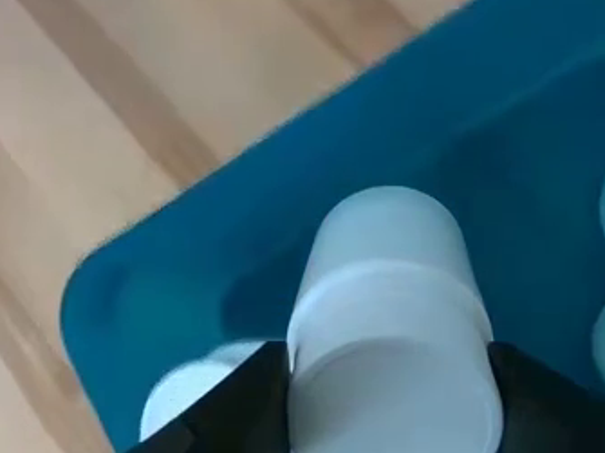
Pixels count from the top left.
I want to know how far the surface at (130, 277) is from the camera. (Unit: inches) About 6.4 inches from the camera.
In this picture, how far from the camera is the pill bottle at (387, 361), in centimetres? Approximately 8.5 centimetres.
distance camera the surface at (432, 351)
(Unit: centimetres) Depth: 8.4 centimetres.
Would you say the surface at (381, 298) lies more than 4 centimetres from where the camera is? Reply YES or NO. YES
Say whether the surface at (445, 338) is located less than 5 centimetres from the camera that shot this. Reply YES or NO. NO
